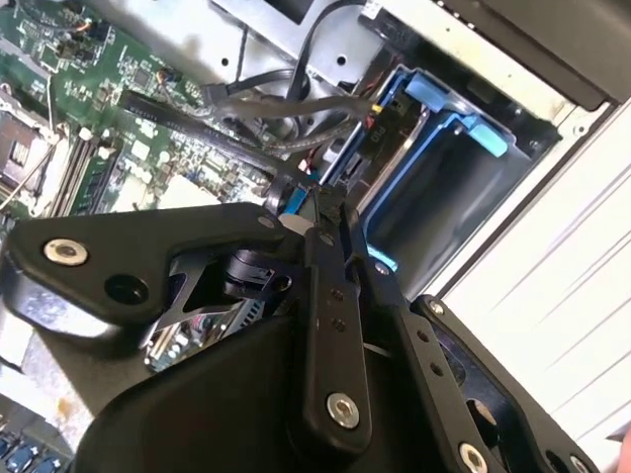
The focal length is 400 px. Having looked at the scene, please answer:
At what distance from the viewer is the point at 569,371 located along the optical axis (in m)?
0.367

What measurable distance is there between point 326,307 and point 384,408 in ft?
0.075

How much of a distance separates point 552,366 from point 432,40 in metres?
0.344

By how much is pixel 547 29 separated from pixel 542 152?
0.045 meters

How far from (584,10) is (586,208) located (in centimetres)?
23.1

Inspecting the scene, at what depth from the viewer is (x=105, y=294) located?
0.066m

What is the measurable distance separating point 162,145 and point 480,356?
0.305 meters

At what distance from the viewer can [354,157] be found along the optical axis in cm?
18.3

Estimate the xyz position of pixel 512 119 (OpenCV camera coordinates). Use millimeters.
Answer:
(80, -47, 161)

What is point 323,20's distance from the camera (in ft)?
0.686

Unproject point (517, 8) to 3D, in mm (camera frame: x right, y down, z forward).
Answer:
(68, -77, 134)

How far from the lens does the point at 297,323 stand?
85 mm

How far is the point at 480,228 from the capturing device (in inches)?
6.65

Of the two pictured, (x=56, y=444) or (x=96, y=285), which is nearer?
(x=96, y=285)

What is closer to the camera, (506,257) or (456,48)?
(456,48)

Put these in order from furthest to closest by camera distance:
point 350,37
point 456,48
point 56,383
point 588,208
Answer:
point 588,208, point 350,37, point 456,48, point 56,383

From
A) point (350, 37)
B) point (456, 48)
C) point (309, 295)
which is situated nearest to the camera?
point (309, 295)

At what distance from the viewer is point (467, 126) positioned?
7.28 inches

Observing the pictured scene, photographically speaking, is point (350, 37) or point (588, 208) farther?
point (588, 208)

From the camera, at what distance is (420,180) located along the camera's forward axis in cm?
31.2

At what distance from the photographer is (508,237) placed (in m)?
0.335

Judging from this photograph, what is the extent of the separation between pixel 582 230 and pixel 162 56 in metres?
0.369

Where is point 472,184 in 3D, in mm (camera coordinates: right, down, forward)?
(87, -29, 220)
